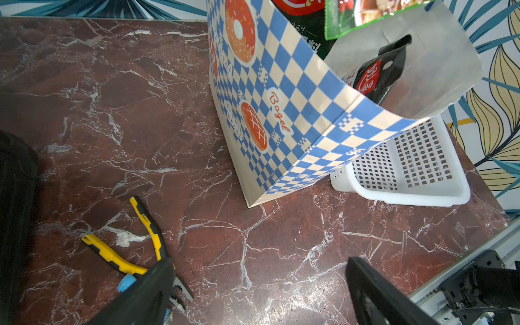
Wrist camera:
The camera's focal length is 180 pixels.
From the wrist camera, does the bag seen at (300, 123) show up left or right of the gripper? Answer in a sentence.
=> For the bag seen at (300, 123), it's right.
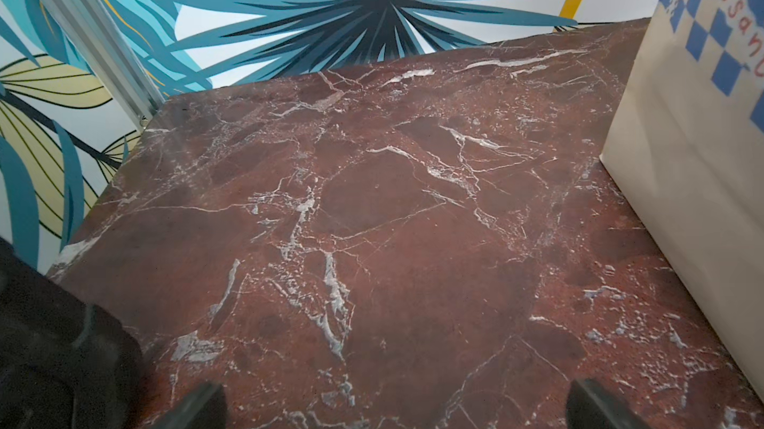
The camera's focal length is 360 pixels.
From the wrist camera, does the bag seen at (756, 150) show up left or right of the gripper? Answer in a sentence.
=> For the bag seen at (756, 150), it's right.
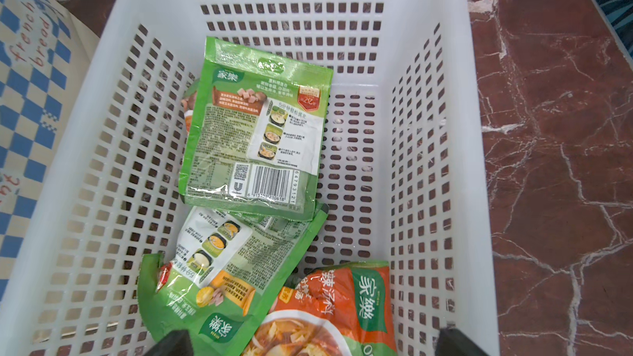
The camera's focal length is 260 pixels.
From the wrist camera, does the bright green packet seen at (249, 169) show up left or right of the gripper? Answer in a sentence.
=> For the bright green packet seen at (249, 169), it's left.
